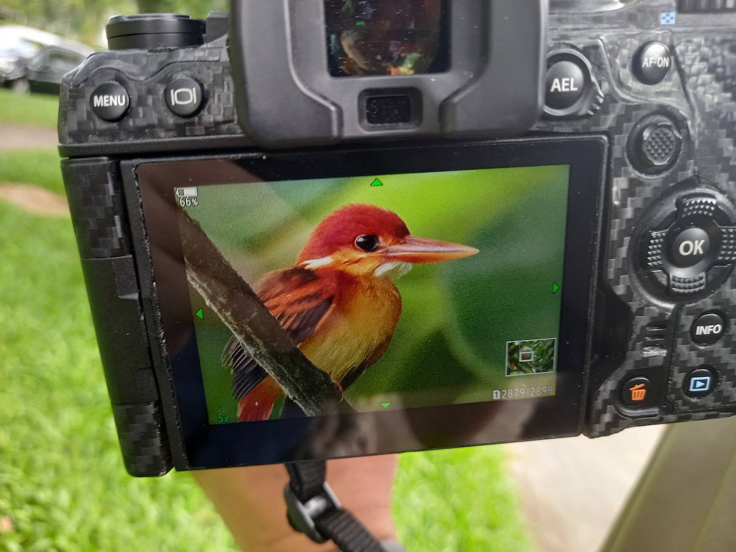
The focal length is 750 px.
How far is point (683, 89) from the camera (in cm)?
12.3
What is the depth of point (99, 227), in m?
0.120
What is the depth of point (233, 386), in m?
0.130
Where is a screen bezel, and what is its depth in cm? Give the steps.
Position in the image: (376, 422)
Opposite edges: (152, 356), (594, 264)
Size in the image = √((594 − 152)² + (356 − 264)²) = 451 px
True size ≈ 7.8 cm
Depth = focal length × true size ÷ size in the image = 750 × 7.8 ÷ 451 = 13.0 cm
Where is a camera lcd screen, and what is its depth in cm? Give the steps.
Position in the image: (379, 291)
Opposite edges: (158, 299), (589, 284)
Size in the image = √((589 − 158)² + (299 − 284)²) = 431 px
True size ≈ 7.3 cm
Depth = focal length × true size ÷ size in the image = 750 × 7.3 ÷ 431 = 12.7 cm
